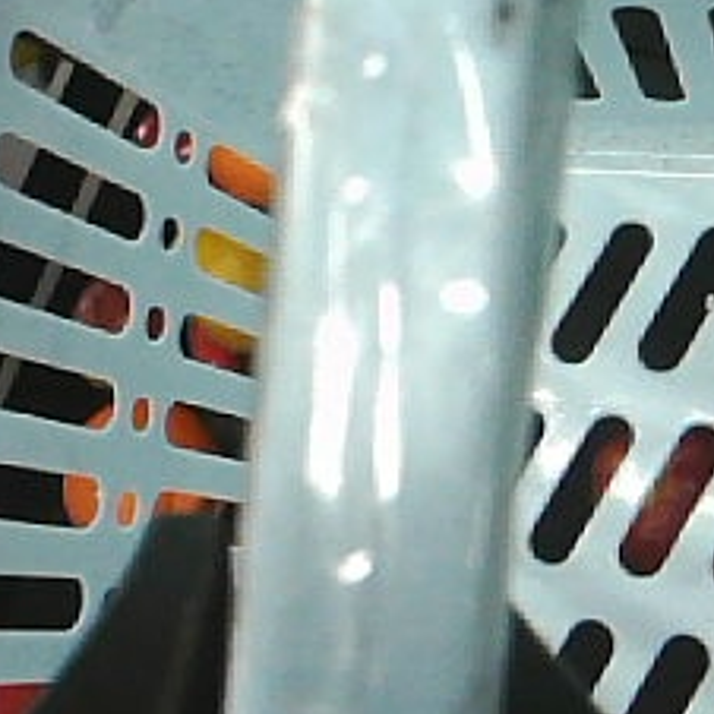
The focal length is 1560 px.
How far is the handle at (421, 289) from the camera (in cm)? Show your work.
Real size ≈ 1.5 cm
Endpoints: (276, 272), (543, 304)
Apparent size = √((543 - 276)² + (304 - 272)²) = 269 px
Distance from the camera = focal length × real size / apparent size = 1560 × 1.5 / 269 = 8.7 cm
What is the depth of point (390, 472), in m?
0.08
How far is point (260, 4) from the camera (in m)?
0.27
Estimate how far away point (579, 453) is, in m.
0.33
